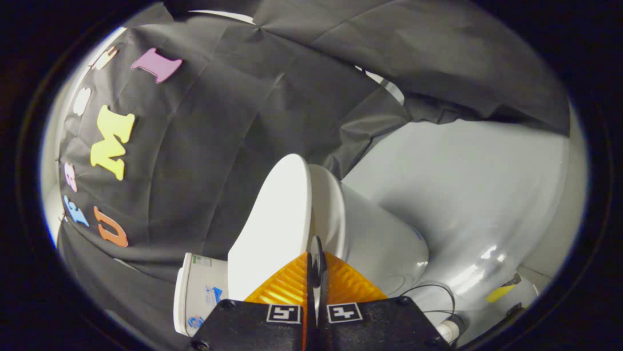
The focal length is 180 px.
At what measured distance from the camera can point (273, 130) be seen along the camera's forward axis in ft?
2.781

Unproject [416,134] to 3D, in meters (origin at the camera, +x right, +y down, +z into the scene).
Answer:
(0.446, -0.203, 0.681)

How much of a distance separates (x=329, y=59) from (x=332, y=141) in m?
0.476

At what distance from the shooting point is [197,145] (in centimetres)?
73.7

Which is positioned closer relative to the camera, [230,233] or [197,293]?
[197,293]

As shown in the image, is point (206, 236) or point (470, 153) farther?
point (206, 236)

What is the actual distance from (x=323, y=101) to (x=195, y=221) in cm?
100.2

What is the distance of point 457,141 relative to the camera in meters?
0.477

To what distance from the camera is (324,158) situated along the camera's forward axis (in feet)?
3.252

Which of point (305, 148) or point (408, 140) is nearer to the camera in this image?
point (408, 140)

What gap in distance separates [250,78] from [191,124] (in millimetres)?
357

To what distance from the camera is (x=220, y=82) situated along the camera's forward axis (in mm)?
652

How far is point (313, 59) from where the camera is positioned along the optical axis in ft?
2.095

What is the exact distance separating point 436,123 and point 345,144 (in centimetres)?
48.2

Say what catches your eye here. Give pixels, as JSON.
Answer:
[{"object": "bowl", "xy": [372, 241]}, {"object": "toilet lid", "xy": [274, 223]}]

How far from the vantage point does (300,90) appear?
757 mm

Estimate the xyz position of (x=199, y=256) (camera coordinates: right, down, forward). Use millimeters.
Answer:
(-392, 315, 489)

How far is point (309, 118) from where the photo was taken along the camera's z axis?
0.844 meters
